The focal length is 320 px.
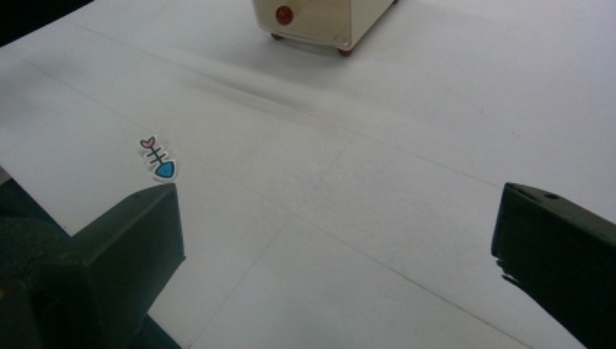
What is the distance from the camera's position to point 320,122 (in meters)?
0.285

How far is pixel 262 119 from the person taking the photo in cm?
29.7

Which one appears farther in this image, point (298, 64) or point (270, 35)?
point (270, 35)

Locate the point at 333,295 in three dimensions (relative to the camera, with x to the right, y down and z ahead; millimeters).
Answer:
(16, 75, 193)

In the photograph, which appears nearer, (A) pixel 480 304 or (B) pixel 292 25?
(A) pixel 480 304

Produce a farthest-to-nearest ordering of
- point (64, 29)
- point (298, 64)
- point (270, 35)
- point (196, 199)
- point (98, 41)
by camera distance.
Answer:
point (64, 29) → point (98, 41) → point (270, 35) → point (298, 64) → point (196, 199)

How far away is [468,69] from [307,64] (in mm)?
160

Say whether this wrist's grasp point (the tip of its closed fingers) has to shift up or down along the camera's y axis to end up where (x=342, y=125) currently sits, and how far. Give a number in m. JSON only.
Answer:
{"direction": "up", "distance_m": 0.049}

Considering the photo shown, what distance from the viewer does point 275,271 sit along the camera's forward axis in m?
0.208

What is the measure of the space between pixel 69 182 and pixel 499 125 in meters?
0.376

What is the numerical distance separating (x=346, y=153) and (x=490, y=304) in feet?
0.464

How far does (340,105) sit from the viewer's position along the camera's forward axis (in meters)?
0.294

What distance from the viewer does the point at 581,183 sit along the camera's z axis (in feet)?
0.706

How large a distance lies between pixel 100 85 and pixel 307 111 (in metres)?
0.262

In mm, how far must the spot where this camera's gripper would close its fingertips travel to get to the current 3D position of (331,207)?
120

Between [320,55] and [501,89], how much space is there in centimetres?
18.1

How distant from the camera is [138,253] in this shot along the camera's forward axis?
0.068 m

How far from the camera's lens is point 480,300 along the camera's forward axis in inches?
7.12

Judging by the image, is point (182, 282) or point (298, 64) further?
point (298, 64)

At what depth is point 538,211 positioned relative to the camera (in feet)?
0.250

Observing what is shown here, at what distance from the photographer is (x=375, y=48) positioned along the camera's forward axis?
341 millimetres

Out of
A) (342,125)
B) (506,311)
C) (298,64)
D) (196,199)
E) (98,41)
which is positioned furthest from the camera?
(98,41)

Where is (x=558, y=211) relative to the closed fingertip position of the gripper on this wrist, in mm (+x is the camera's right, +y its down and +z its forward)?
(49, 2, -40)

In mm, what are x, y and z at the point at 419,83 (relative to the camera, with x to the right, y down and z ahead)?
(106, -86, 299)

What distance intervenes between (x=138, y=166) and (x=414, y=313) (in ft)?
0.829

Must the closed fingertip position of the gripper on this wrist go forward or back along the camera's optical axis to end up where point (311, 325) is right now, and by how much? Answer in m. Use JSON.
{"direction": "forward", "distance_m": 0.073}

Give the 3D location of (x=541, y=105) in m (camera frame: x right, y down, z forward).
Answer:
(0.196, -0.057, 0.262)
